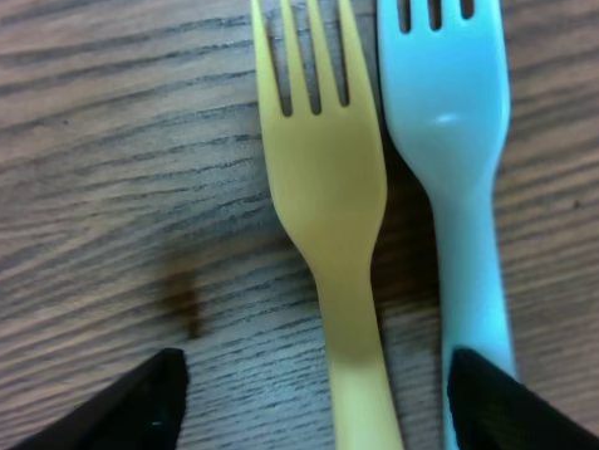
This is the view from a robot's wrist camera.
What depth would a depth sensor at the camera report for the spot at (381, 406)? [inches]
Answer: 4.1 inches
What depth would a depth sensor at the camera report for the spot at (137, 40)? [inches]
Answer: 3.5 inches
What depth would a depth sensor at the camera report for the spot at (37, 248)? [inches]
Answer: 4.0 inches
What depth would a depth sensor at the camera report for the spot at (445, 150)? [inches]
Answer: 3.4 inches
